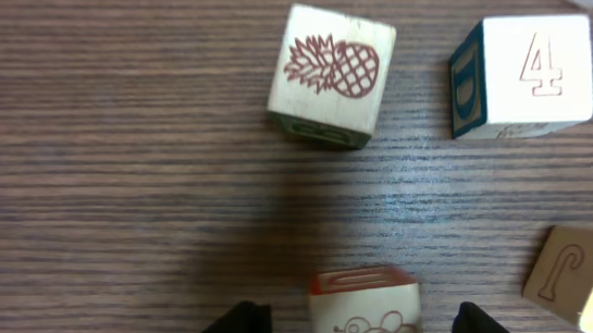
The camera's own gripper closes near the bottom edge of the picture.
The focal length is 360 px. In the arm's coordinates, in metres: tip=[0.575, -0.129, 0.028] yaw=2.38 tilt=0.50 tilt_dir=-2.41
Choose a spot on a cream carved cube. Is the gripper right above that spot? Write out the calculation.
Cream carved cube: at (365, 299)
Going straight down, the gripper lands at: (344, 321)
Offset right in the image ≈ 0.004 m
Offset up in the image ≈ 0.008 m
Image right, in the arm's axes = (cos(yaw), sin(yaw)) = (cos(2.38), sin(2.38)) = (-0.724, 0.690)
Image up, in the arm's axes = (-sin(yaw), cos(yaw)) = (-0.690, -0.724)
Move = offset right · image right + offset up · image up = 0.004 · (-0.724, 0.690) + 0.008 · (-0.690, -0.724) = (-0.008, -0.003) m
New position = tip + move = (0.575, -0.129) + (-0.008, -0.003) = (0.567, -0.132) m
Length of the move = √((-0.008)² + (-0.003)²) = 0.009 m
Lined up (within 0.02 m)? 0.009 < 0.02, so yes
